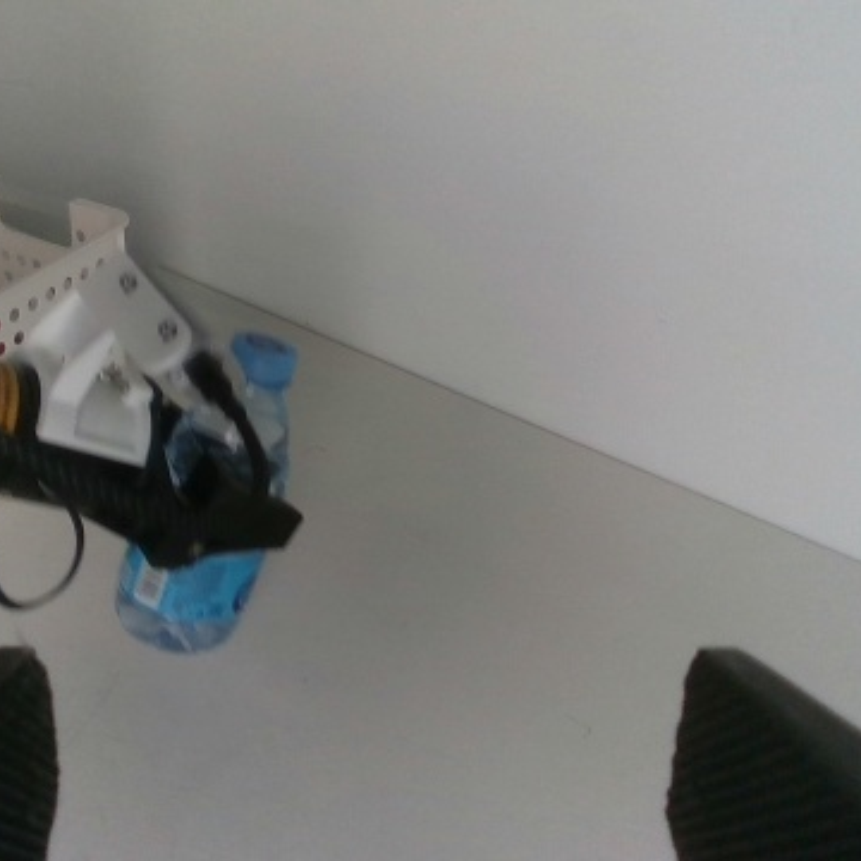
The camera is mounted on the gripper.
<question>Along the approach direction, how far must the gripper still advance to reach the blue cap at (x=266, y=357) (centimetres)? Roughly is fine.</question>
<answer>37 cm</answer>
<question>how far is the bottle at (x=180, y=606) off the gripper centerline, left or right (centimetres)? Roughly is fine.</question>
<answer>left: 7 cm</answer>
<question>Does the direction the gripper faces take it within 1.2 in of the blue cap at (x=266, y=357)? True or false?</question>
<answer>false</answer>
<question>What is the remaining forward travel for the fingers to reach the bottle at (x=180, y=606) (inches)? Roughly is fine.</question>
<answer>13 in</answer>
